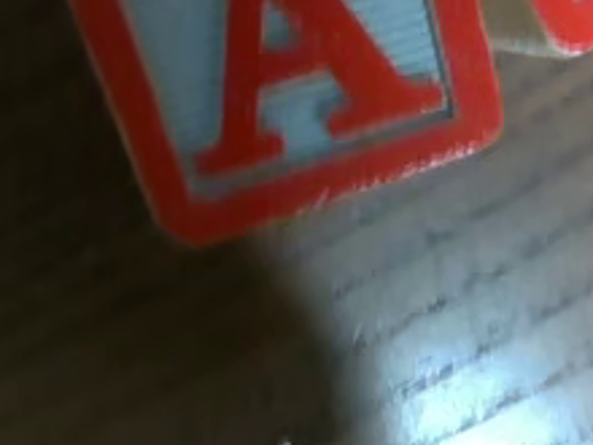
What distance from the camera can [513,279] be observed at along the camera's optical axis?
0.109 meters

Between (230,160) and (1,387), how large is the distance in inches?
1.97

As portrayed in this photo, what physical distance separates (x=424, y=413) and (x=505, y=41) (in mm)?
51

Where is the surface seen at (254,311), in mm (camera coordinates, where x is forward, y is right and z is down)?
(106, -5, 11)

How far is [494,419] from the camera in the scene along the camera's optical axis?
113 millimetres

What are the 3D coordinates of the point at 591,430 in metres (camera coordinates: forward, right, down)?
(0.115, 0.041, 0.029)

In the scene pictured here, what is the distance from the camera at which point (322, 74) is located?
0.071 meters

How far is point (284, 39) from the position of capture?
0.070 meters

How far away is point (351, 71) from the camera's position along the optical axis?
2.80 inches

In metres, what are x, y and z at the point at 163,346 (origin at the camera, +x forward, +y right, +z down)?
(0.106, -0.015, 0.015)

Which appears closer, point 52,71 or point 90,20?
point 90,20

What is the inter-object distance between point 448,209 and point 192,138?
4.5 centimetres

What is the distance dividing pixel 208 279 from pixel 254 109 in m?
0.038

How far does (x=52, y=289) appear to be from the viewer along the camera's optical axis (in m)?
0.103

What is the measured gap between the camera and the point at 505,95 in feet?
0.342

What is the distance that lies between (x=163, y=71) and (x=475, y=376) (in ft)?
0.203

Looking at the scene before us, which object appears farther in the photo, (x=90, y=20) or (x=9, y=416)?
(x=9, y=416)

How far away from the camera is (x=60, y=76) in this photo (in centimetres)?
9.8

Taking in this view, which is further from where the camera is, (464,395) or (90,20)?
(464,395)

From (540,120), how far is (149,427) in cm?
6.0

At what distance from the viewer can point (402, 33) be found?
7.1 centimetres
